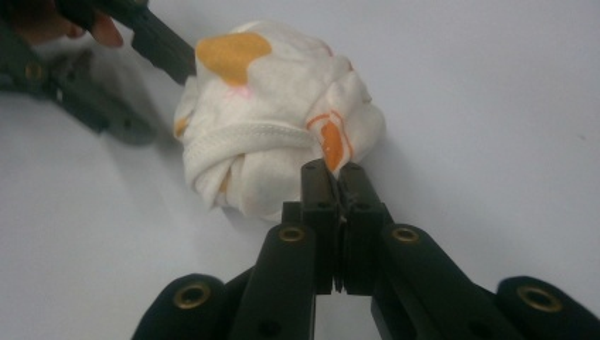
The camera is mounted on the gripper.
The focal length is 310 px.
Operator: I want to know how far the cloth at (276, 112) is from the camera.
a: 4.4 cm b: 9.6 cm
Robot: b: 9.6 cm
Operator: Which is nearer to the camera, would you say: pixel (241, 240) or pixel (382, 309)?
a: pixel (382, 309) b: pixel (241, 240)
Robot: a: pixel (382, 309)
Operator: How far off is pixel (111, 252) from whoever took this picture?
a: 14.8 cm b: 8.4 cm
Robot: a: 14.8 cm
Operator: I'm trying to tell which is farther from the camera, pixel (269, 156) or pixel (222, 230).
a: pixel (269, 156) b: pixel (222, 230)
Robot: b: pixel (222, 230)
